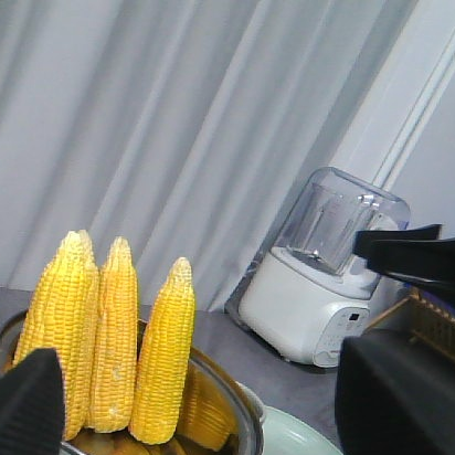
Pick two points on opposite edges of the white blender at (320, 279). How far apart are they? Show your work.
Actual span ≈ 36.2 cm
Endpoints: (279, 354), (372, 187)
Apparent span = √((372 - 279)² + (354 - 187)²) = 191 px
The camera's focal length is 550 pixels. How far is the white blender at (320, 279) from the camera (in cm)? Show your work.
Distance = focal length × actual span / apparent span = 550 × 36.2 / 191 = 104.2 cm
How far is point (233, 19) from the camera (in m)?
0.813
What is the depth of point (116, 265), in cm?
53.3
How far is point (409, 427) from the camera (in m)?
0.085
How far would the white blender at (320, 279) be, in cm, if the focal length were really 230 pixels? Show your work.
Distance = focal length × actual span / apparent span = 230 × 36.2 / 191 = 43.6 cm
